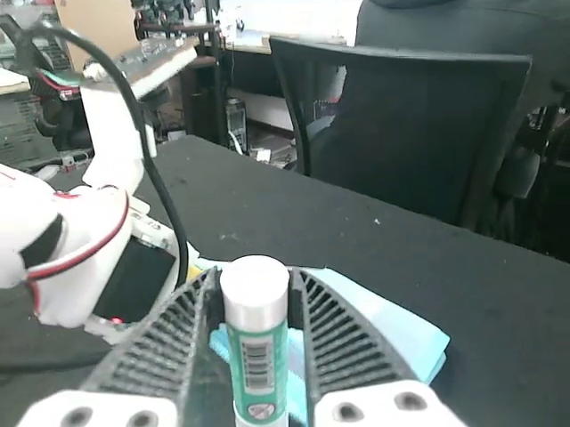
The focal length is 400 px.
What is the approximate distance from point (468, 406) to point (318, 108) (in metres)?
0.613

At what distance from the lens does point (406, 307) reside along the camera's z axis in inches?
13.87

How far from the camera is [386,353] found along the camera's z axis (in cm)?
9.0

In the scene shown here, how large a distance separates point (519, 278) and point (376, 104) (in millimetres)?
392

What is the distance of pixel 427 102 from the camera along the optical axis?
24.80 inches

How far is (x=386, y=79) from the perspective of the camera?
64.6cm

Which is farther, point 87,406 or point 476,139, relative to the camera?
point 476,139

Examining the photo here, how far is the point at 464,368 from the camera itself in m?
0.300

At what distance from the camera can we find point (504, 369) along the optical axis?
0.298 metres

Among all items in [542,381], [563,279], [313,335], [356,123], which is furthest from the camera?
[356,123]

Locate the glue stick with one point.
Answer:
(256, 342)

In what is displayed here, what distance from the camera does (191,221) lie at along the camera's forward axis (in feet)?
1.592

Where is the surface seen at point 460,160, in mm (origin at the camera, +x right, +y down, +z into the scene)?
(291, -80, 655)

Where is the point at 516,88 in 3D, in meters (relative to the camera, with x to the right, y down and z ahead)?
(0.325, -0.167, 0.557)

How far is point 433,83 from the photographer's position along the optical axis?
607 mm

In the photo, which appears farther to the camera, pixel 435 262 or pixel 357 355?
pixel 435 262

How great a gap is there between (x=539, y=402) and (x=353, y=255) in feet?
0.636

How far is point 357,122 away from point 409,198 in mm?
169
